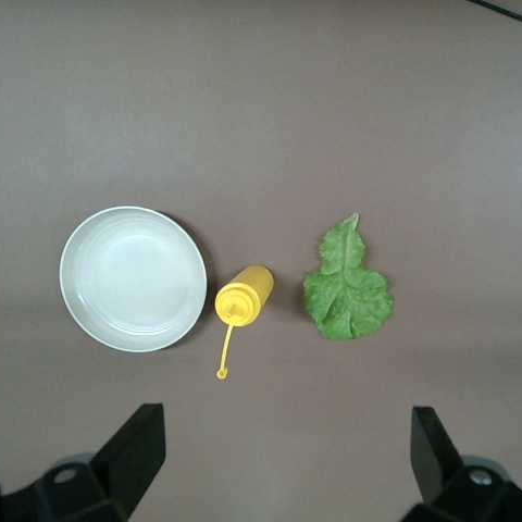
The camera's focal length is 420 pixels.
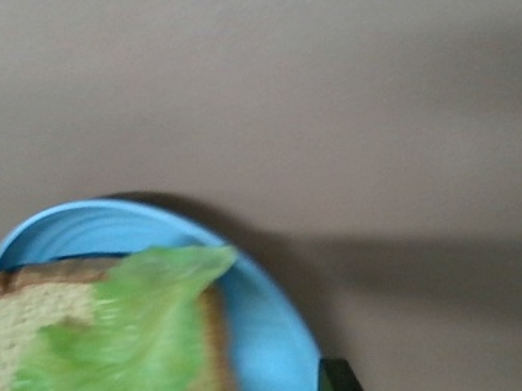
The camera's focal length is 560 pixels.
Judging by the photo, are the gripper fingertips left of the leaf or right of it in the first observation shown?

left

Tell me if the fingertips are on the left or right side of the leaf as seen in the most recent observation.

right

